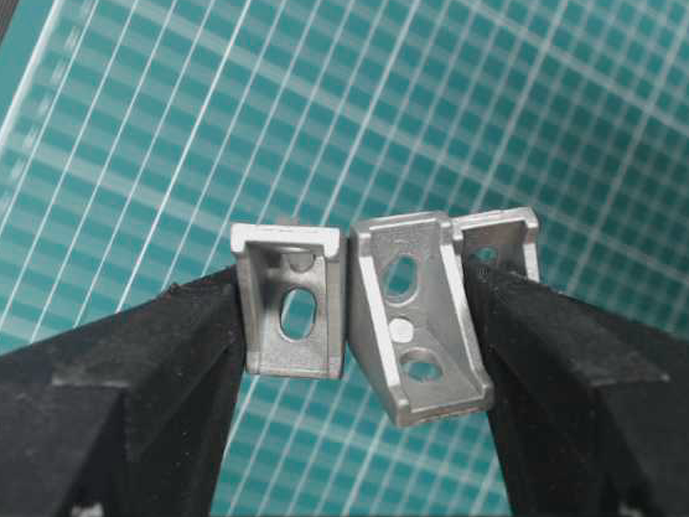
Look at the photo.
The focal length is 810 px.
- For this image, determine the depth of the surface at column 159, row 318. Use cm. Leave out the unit.
= 11.4
- Is the surface at column 662, row 99 further away from the camera than the surface at column 185, row 432?
= Yes
- What distance is the surface at column 117, row 352 from the camera at (cm)? Leave out the unit.
= 9.9
- Taking depth into account, what's the distance between the surface at column 662, row 99 and the surface at column 117, row 352 (cm)? Leave out the unit.
= 26.5
- How far is the surface at column 590, row 101 from me, looking through this camera (cm)? Leave out the unit.
= 29.7
- I'd like the distance from the camera to the surface at column 120, row 220. Use cm. Leave out the unit.
= 25.1
- The surface at column 257, row 117 is less than 60 centimeters from camera, true?
= Yes
- Taking depth into account, what's the distance between the surface at column 590, row 101 and the surface at column 120, row 220 (cm)? Leave out the unit.
= 17.3
